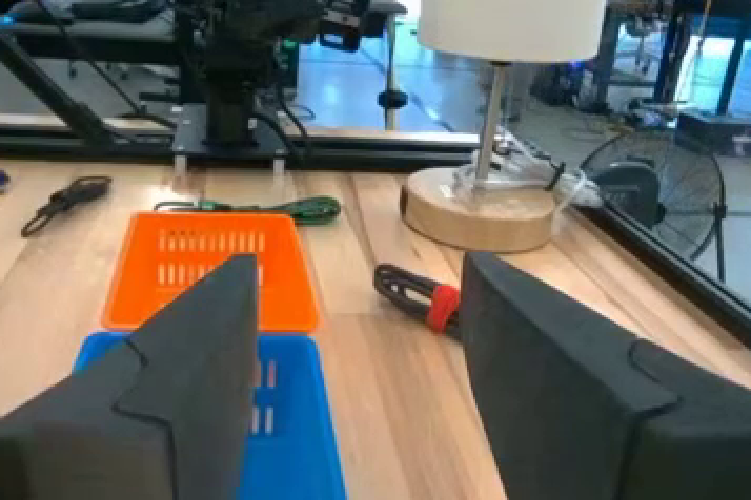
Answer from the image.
If you covered the right half of this photo with your hand, would most of the orange basket near 177,242 still be visible?
yes
Pulling the orange basket near 177,242 toward the side edge of the photo it's closest to: left or right?
left
